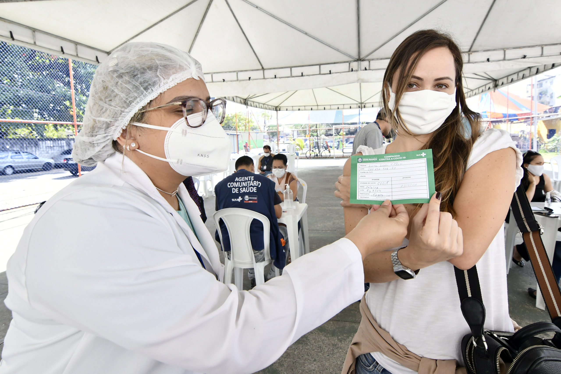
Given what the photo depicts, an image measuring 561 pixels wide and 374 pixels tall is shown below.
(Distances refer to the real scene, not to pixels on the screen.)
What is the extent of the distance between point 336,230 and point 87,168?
8996mm

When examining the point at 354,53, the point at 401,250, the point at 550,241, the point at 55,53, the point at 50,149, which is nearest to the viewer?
the point at 401,250

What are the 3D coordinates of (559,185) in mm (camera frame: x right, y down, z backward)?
(6331, -32, -6410)

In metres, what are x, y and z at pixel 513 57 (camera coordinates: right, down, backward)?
(4.28, -2.37, -5.18)

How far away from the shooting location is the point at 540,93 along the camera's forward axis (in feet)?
40.8

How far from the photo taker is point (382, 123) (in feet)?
16.5

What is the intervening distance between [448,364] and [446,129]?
0.80 meters

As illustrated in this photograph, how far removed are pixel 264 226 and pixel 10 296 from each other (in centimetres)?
242

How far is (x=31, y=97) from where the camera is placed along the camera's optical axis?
8.28 m

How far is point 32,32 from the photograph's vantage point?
146 inches

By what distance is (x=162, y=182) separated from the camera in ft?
3.73

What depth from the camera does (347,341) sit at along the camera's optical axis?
2.59m

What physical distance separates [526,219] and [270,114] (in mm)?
30813

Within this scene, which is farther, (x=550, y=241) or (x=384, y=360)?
(x=550, y=241)

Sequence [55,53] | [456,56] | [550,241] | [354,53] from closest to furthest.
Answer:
[456,56] → [550,241] → [55,53] → [354,53]

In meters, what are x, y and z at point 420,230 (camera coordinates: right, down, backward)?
(0.38, 0.12, -0.78)

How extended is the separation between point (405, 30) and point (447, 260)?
17.3 ft

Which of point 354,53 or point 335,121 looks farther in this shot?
point 335,121

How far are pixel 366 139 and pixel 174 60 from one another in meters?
4.10

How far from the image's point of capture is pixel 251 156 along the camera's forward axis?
630 inches

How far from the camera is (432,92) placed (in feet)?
3.22

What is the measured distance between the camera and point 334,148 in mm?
22953

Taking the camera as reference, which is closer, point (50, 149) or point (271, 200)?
point (271, 200)
